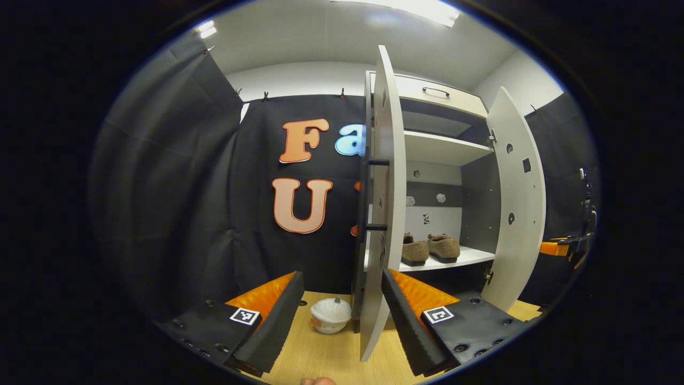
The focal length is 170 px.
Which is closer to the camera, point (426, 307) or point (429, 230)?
point (426, 307)

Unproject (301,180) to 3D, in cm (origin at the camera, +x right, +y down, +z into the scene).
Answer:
(-20.6, -7.8, 86.4)

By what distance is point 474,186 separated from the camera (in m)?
0.604

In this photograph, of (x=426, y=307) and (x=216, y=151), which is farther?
(x=216, y=151)

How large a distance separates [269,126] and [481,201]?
1.207 metres

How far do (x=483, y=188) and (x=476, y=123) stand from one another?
1.172ft

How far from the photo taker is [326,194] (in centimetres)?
85.6

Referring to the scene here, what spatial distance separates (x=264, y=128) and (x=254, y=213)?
22.70 inches

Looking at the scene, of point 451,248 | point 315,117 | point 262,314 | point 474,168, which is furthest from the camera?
point 315,117

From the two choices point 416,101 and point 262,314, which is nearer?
point 262,314

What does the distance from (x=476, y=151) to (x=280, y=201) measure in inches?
37.62

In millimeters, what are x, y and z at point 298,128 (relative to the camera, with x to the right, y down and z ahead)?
(-252, -434, 915)

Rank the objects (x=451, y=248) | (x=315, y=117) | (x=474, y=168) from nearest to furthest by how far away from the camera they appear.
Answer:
(x=451, y=248) → (x=474, y=168) → (x=315, y=117)

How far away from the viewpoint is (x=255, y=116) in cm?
89.3

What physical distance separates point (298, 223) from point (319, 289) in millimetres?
452

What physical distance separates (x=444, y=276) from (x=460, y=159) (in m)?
0.624

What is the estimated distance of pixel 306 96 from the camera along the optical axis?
38.91 inches

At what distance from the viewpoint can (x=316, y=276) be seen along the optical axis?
0.824 metres

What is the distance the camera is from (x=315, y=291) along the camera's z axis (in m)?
0.817

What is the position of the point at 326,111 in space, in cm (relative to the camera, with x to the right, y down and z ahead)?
(-9.2, -58.7, 95.7)

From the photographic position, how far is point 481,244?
0.496 meters

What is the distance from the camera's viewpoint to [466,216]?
64.3 cm

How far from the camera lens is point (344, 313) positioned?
466mm
